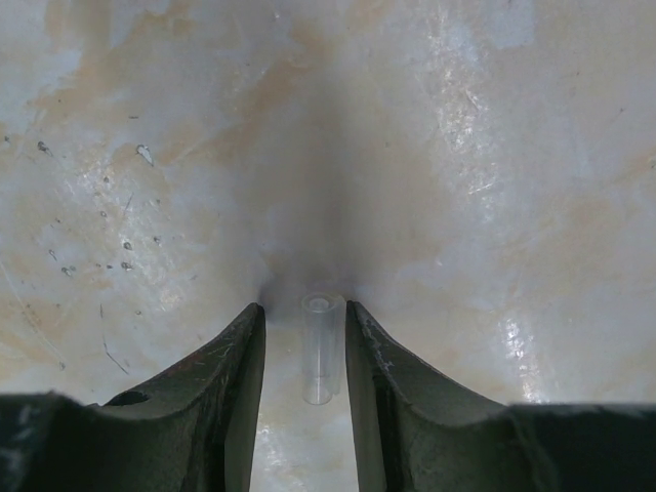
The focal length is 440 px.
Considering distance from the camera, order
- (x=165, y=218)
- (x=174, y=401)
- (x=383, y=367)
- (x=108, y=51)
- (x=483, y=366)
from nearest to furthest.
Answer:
(x=174, y=401), (x=383, y=367), (x=108, y=51), (x=165, y=218), (x=483, y=366)

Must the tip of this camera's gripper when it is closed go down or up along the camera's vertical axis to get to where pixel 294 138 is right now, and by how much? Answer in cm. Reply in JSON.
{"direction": "up", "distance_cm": 5.2}

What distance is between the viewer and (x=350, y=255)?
142 millimetres

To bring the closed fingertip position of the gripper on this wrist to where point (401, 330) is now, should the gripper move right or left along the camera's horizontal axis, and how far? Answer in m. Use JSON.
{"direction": "right", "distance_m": 0.033}

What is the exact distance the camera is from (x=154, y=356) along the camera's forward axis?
0.160 meters

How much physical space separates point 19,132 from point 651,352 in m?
0.217

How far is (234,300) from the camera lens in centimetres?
14.9

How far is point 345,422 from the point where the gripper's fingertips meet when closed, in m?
0.056

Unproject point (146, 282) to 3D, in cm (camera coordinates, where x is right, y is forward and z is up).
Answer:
(-6.1, 14.7, -1.2)

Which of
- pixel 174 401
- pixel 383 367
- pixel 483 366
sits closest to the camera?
pixel 174 401

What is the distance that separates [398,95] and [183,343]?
0.110m

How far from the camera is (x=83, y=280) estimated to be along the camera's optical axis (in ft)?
0.482

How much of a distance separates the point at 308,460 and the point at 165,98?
0.488ft

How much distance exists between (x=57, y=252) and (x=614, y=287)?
182 mm

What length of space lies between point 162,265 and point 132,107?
1.98 inches

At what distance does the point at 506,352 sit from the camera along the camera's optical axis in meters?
0.157

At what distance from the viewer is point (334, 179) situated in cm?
13.1

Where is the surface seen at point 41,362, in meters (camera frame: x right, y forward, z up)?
(-0.108, 0.162, -0.044)

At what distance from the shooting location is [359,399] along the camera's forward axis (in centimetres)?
10.7

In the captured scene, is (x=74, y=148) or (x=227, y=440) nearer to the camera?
(x=227, y=440)

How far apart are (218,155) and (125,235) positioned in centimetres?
4.2

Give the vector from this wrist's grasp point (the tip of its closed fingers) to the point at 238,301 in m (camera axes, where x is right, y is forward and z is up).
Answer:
(-0.023, 0.001, 0.003)

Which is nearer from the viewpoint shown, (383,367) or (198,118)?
(383,367)

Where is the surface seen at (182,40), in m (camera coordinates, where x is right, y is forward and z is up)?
(-0.038, 0.115, 0.054)

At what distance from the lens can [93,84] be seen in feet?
0.392

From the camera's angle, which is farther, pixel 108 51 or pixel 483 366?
pixel 483 366

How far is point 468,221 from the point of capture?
136mm
